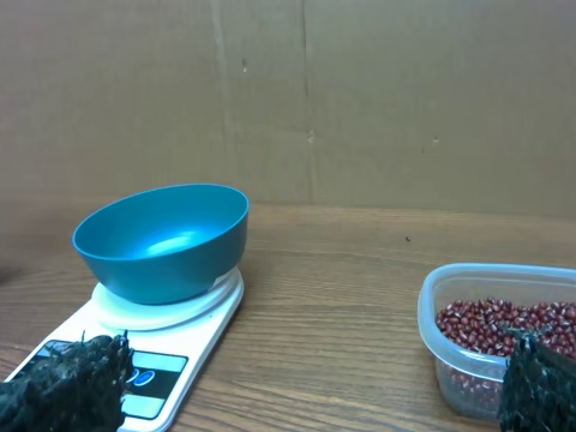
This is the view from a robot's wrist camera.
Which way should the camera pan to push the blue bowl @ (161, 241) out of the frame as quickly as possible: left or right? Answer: right
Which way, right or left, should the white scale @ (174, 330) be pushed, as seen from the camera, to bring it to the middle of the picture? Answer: right
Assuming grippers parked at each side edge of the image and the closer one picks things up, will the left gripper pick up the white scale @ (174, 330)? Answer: yes
